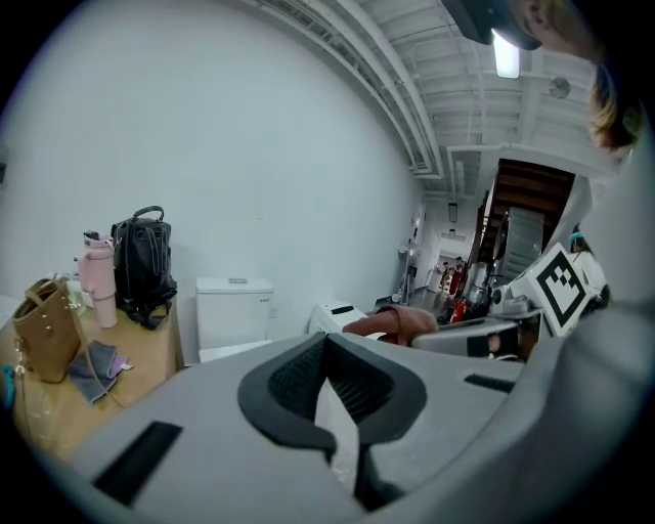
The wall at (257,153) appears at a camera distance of 27.5 inches.
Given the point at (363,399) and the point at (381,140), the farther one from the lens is the point at (381,140).
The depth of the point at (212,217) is 25.2 inches.
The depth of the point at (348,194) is 49.9 inches.
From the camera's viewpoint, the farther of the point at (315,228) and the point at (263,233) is the point at (315,228).
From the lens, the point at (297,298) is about 44.4 inches away.
